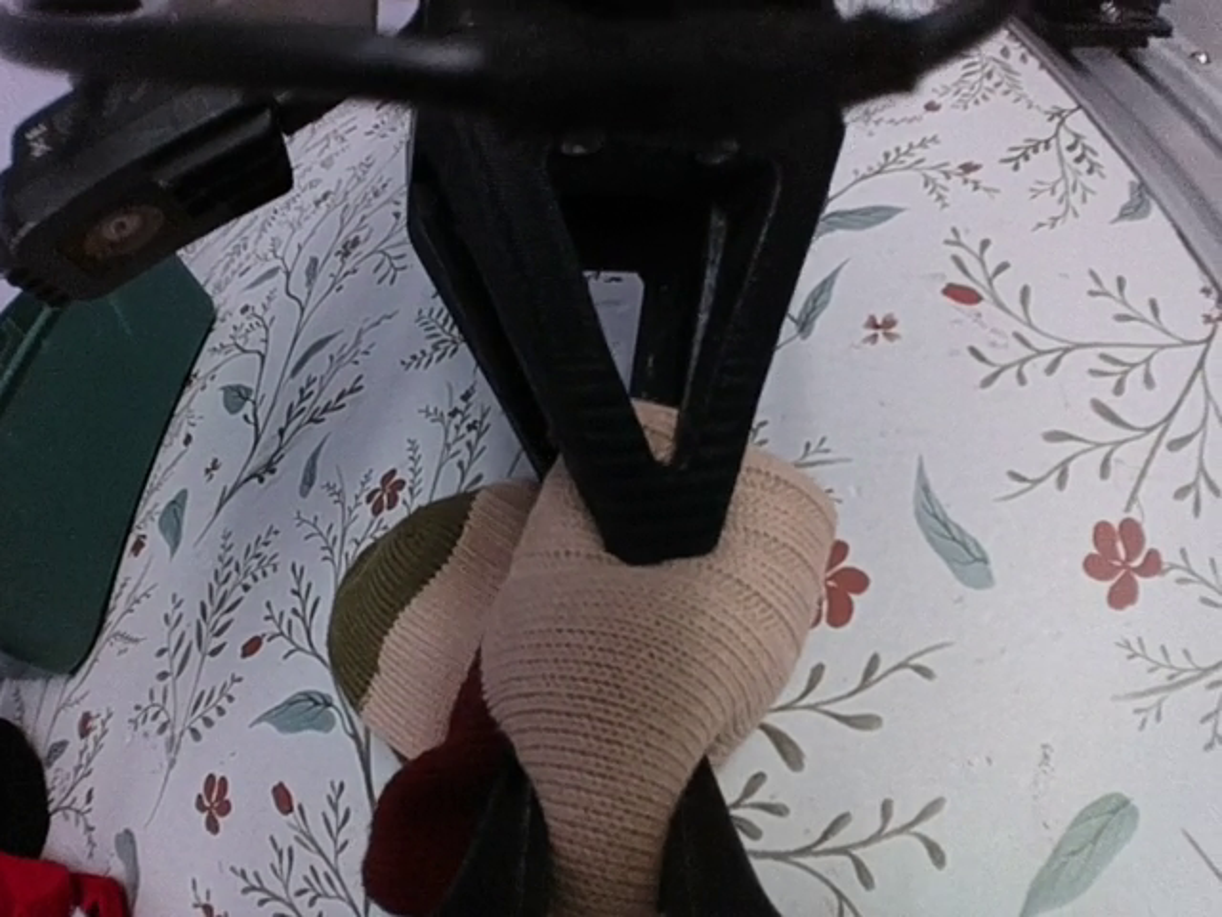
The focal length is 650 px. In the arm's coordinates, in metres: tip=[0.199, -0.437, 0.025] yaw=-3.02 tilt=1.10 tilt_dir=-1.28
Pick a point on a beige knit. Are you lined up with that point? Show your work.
Beige knit: at (621, 667)
Where the gripper would land if lowered vertically: (607, 778)
Gap right in the picture ≈ 0.010 m
Gap up in the picture ≈ 0.011 m
Picture right, in the arm's axes = (cos(yaw), sin(yaw)) = (cos(-3.02), sin(-3.02)) = (-0.993, -0.121)
Picture up, in the arm's axes = (-sin(yaw), cos(yaw)) = (0.121, -0.993)
Move = gap right × picture right + gap up × picture up = 0.010 × (-0.993, -0.121) + 0.011 × (0.121, -0.993) = (-0.009, -0.012) m
New position = tip + move = (0.199, -0.437) + (-0.009, -0.012) = (0.190, -0.449) m
Length of the move = √((-0.009)² + (-0.012)²) = 0.015 m
Lined up (within 0.02 m)? 0.015 < 0.02, so yes
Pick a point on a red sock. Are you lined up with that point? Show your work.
Red sock: at (430, 807)
Where the gripper would land if lowered vertically: (607, 778)
Gap right in the picture ≈ -0.025 m
Gap up in the picture ≈ -0.006 m
Picture right, in the arm's axes = (cos(yaw), sin(yaw)) = (cos(-3.02), sin(-3.02)) = (-0.993, -0.121)
Picture up, in the arm's axes = (-sin(yaw), cos(yaw)) = (0.121, -0.993)
Move = gap right × picture right + gap up × picture up = -0.025 × (-0.993, -0.121) + (-0.006) × (0.121, -0.993) = (0.024, 0.009) m
New position = tip + move = (0.199, -0.437) + (0.024, 0.009) = (0.223, -0.428) m
Length of the move = √(0.024² + 0.009²) = 0.026 m
Lined up (within 0.02 m)? 0.026 ≥ 0.02, so no
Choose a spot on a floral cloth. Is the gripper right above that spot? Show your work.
Floral cloth: at (990, 740)
Where the gripper would land if lowered vertically: (607, 778)
Gap right in the picture ≈ 0.064 m
Gap up in the picture ≈ 0.000 m
Picture right, in the arm's axes = (cos(yaw), sin(yaw)) = (cos(-3.02), sin(-3.02)) = (-0.993, -0.121)
Picture up, in the arm's axes = (-sin(yaw), cos(yaw)) = (0.121, -0.993)
Move = gap right × picture right + gap up × picture up = 0.064 × (-0.993, -0.121) + 0.000 × (0.121, -0.993) = (-0.064, -0.008) m
New position = tip + move = (0.199, -0.437) + (-0.064, -0.008) = (0.135, -0.445) m
Length of the move = √((-0.064)² + (-0.008)²) = 0.064 m
Lined up (within 0.02 m)? 0.064 ≥ 0.02, so no
